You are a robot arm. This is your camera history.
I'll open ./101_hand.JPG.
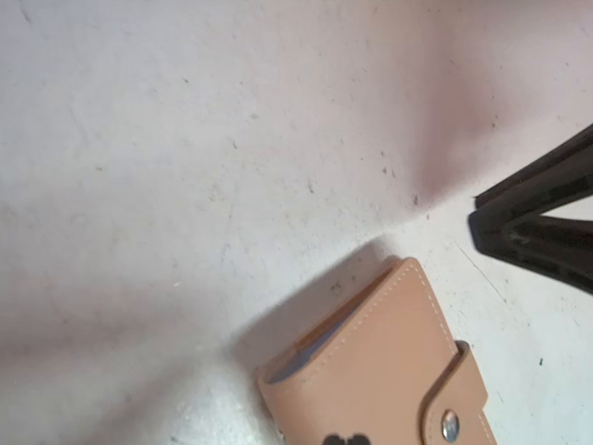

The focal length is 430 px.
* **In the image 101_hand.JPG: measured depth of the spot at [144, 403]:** 12 cm.
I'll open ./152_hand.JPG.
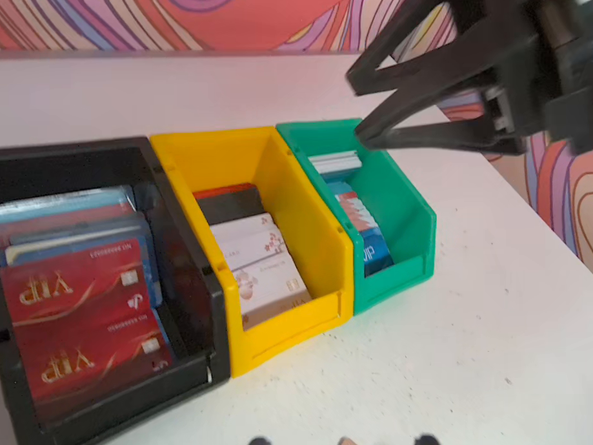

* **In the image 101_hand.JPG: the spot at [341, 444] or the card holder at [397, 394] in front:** The spot at [341, 444].
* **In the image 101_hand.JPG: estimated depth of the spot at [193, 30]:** 13 cm.
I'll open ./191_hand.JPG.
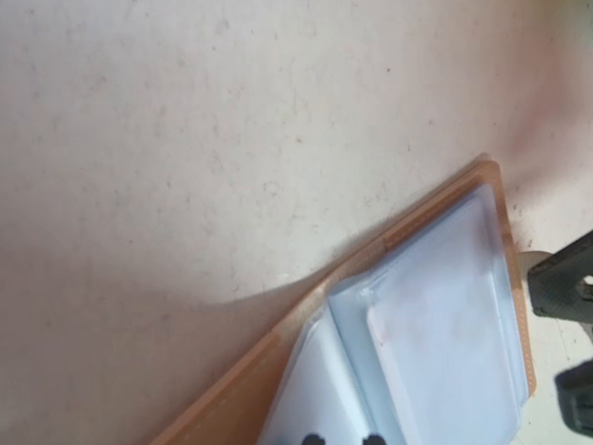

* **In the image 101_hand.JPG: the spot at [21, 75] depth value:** 11 cm.
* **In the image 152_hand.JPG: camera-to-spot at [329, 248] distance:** 38 cm.
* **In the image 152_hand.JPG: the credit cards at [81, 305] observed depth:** 32 cm.
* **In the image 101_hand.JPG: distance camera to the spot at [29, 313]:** 11 cm.
